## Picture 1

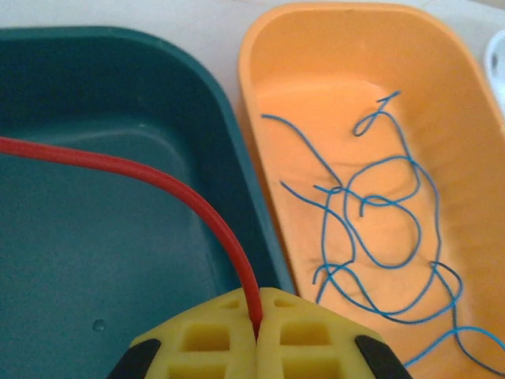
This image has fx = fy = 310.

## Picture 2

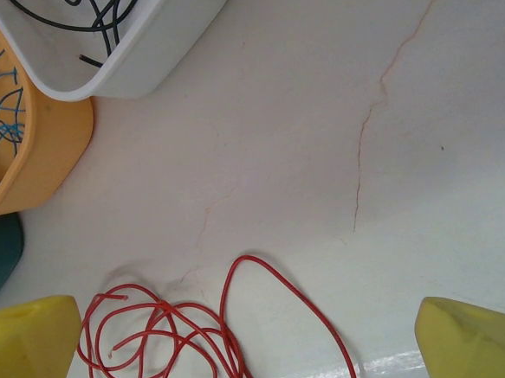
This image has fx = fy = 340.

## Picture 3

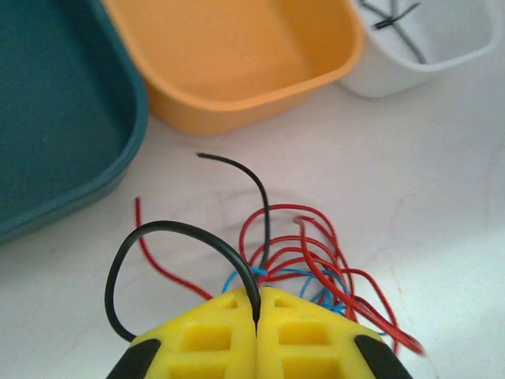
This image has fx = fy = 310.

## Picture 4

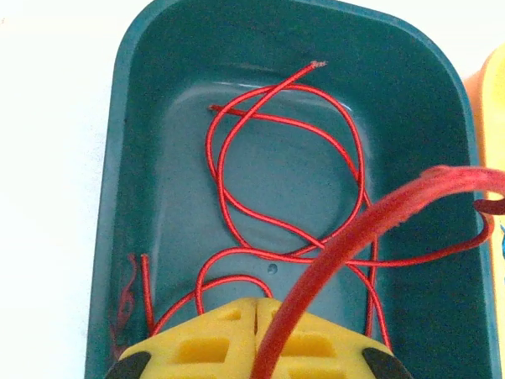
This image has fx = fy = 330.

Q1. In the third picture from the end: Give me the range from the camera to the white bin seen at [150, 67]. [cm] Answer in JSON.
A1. {"value_cm": 21.9}

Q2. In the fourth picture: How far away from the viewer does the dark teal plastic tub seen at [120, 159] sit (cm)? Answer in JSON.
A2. {"value_cm": 11.3}

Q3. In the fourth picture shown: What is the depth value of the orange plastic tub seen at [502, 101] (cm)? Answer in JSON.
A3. {"value_cm": 23.6}

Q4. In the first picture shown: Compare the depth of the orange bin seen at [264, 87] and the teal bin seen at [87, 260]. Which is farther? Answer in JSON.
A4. {"value": "orange bin"}

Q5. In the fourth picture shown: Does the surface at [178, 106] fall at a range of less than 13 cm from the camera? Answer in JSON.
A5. {"value": false}

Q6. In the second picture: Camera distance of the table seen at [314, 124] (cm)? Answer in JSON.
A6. {"value_cm": 20.8}

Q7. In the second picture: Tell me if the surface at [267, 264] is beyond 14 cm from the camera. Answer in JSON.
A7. {"value": true}

